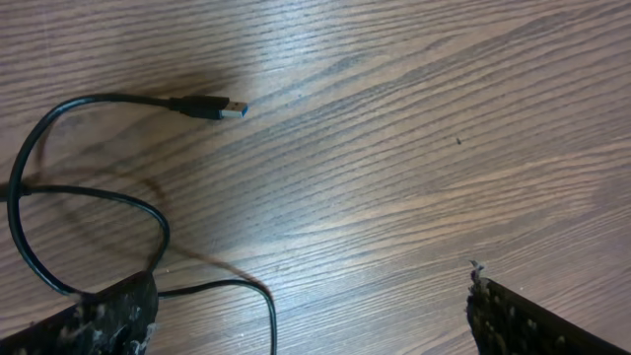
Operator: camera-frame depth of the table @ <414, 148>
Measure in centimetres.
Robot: Roughly 25.7 centimetres
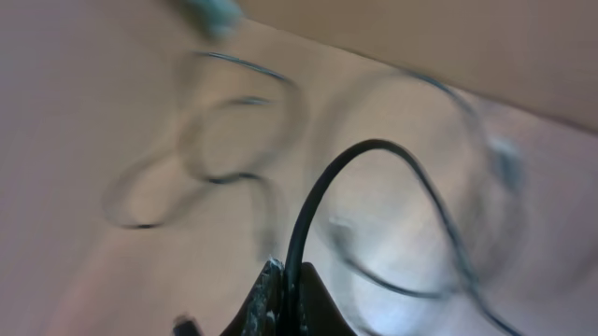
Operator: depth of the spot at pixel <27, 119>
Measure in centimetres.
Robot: Roughly 34.7 centimetres
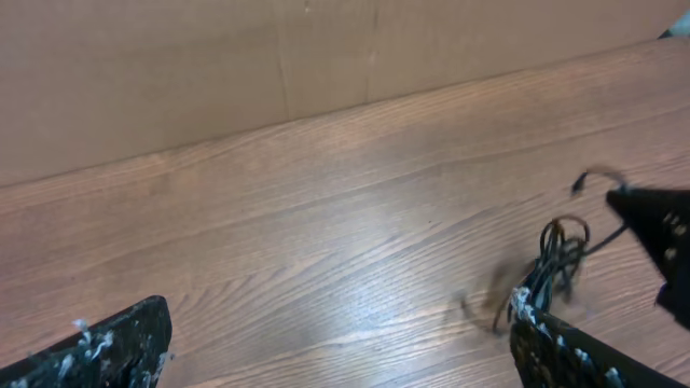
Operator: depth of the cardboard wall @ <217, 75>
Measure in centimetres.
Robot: Roughly 50.4 centimetres
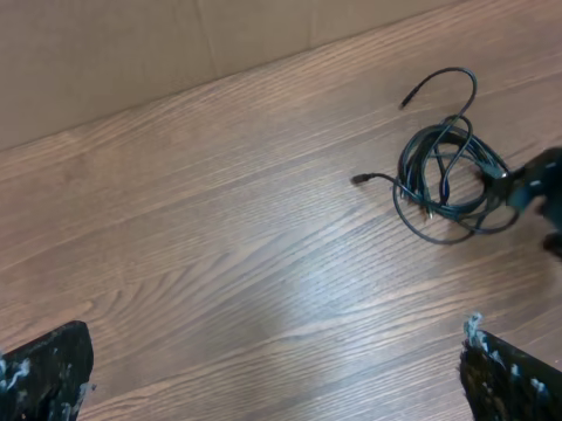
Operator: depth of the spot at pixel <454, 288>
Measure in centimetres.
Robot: Roughly 47.9 centimetres
